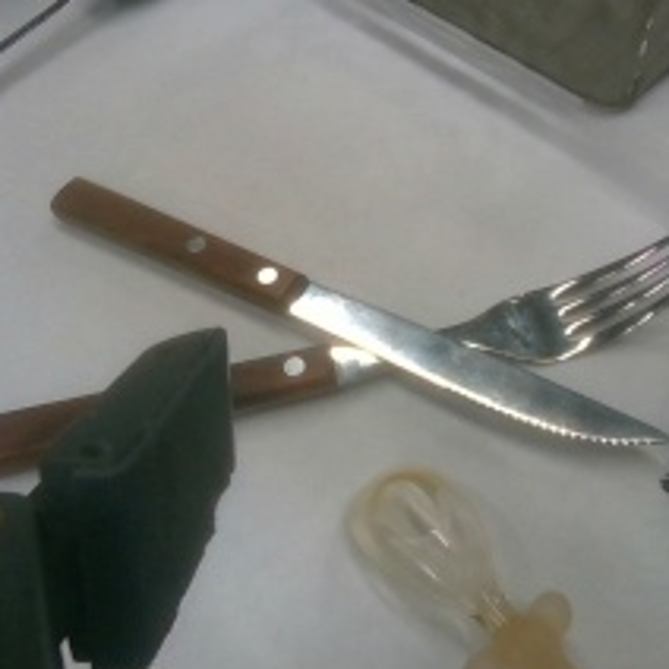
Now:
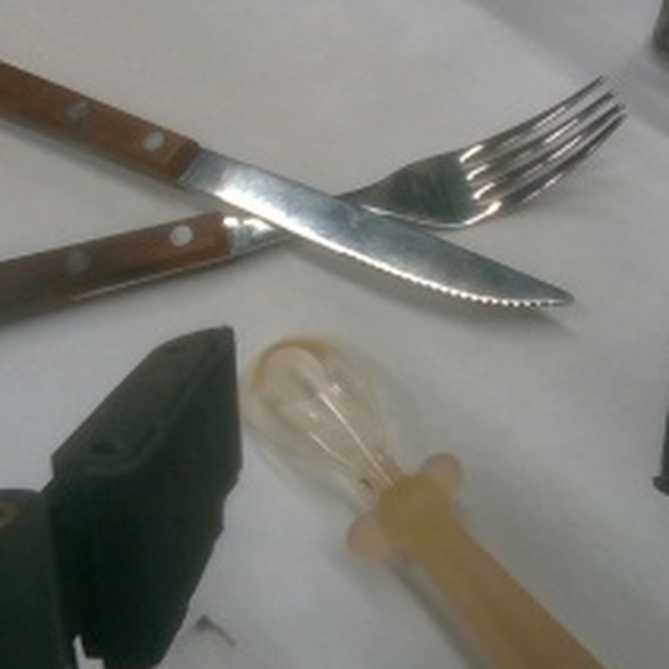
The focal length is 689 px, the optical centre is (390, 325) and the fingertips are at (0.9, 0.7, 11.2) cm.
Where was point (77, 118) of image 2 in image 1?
[196, 251]
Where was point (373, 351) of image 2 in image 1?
[478, 485]
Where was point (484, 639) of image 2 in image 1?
out of view
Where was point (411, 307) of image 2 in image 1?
[513, 442]
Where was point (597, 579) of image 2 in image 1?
out of view
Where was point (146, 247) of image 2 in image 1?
[260, 376]
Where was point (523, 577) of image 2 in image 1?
out of view
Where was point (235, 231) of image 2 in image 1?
[342, 363]
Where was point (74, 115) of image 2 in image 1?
[193, 248]
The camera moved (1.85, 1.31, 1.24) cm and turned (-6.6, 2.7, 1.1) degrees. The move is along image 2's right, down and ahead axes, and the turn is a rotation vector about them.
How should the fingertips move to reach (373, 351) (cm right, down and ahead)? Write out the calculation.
In image 1: (478, 485)
Lens distortion: small
With the camera's turn undone = (478, 485) rotated by (6.6, -2.7, -1.1) degrees = (446, 401)
Disparity in x = 446 − 373 = 73 px
Pixels from centre = 446 − 390 = 56 px
Depth = (focal length × move right − pixels from centre × move ahead) / disparity = (689 × 1.85 − 56 × 1.24) / 73 = (1274.65 − 69.44) / 73 = 1205.21 / 73 = 16.5 cm
Right of the camera = (x − centre x) × depth / focal length = (373 − 390) × 16.5 / 689 = -0.4 cm
Down from the camera = (y − centre y) × depth / focal length = (351 − 325) × 16.5 / 689 = 0.6 cm
From the fingertips = (right, down, depth) − fingertips = (-0.4, 0.6, 16.5) − (0.9, 0.7, 11.2) = (-1.3, -0.1, 5.3) cm
Would the fingertips close on that exact spot? no
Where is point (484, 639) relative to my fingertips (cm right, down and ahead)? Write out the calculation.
In image 1: out of view, so can't triangulate
Depth ≈ 13.7 cm
Right of the camera = (x − centre x) × depth / focal length = (484 − 390) × 13.7 / 689 = 1.9 cm
Down from the camera = (y − centre y) × depth / focal length = (639 − 325) × 13.7 / 689 = 6.2 cm
From the fingertips = (right, down, depth) − fingertips = (1.9, 6.2, 13.7) − (0.9, 0.7, 11.2) = (1.0, 5.5, 2.5) cm
Would the fingertips close on that exact spot? no
